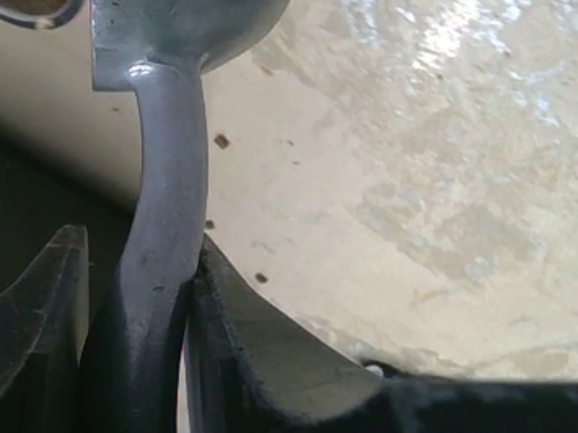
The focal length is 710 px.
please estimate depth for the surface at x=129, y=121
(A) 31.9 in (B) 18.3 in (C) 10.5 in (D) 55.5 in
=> B
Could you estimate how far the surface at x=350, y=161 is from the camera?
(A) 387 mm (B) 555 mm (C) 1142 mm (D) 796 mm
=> A
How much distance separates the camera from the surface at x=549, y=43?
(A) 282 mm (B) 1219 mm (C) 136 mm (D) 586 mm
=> A
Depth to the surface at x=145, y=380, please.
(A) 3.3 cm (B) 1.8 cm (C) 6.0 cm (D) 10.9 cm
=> D
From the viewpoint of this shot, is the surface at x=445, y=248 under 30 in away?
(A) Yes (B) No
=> A
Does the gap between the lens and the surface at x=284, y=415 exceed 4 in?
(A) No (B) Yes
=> A
